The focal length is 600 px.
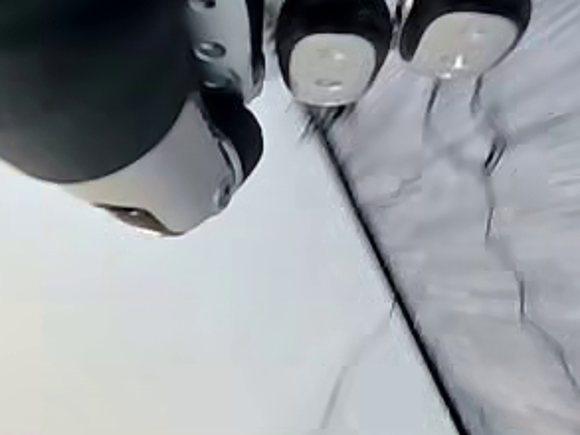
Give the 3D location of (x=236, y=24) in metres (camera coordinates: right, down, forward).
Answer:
(-0.009, -0.034, 0.101)

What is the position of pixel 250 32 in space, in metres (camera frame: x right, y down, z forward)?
(-0.007, -0.033, 0.104)

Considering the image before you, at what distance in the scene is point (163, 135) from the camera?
3.45 inches

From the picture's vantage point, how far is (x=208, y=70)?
0.359ft

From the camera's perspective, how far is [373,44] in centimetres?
10.6

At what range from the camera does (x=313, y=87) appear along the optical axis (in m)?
0.115

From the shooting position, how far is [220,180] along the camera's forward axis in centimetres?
11.1

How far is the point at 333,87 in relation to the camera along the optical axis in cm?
11.5

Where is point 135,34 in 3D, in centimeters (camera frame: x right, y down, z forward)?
(-1.8, -2.2, 6.9)

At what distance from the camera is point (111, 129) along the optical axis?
8.0 centimetres

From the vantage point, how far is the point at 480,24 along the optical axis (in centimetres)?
10.3

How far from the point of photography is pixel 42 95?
0.070m
